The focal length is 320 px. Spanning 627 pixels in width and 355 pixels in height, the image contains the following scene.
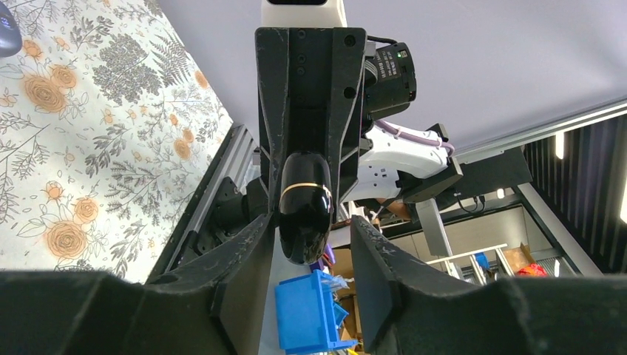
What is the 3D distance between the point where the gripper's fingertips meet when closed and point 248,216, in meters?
0.43

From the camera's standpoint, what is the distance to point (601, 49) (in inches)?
27.13

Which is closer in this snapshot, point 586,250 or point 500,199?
point 586,250

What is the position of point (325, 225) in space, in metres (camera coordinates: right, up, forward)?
(0.004, -0.019, 0.133)

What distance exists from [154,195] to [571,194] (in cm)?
465.8

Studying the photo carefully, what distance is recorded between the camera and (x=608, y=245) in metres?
3.39

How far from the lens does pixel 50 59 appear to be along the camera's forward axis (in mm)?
384

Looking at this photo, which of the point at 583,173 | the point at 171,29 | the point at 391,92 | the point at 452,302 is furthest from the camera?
the point at 583,173

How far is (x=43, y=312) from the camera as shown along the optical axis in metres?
0.03

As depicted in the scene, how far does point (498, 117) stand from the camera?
0.80 m

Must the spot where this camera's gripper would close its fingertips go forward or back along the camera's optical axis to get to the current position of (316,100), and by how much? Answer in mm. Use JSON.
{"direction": "forward", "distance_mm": 63}

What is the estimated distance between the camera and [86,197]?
372 millimetres

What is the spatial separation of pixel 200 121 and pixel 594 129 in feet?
12.65

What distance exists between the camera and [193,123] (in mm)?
623

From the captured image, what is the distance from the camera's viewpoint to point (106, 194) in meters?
0.40

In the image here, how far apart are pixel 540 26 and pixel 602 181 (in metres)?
3.51

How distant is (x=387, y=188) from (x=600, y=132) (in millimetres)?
3616

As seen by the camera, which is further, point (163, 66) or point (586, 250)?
point (586, 250)

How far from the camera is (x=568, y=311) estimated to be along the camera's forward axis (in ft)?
0.10

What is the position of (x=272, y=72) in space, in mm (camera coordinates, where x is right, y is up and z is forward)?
(-26, 66, 192)

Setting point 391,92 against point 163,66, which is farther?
point 163,66

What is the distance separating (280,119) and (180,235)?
0.39 meters

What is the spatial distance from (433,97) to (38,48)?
734 mm

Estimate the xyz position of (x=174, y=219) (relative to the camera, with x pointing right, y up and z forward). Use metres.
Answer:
(-0.220, -0.060, 0.495)

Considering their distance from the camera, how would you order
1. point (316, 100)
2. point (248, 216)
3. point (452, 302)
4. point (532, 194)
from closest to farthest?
point (452, 302) → point (316, 100) → point (248, 216) → point (532, 194)

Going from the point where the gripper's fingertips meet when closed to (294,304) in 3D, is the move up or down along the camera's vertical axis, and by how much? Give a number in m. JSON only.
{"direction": "down", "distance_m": 0.243}

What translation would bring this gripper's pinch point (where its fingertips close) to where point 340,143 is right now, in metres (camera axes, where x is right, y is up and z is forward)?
(0.016, 0.039, 0.026)
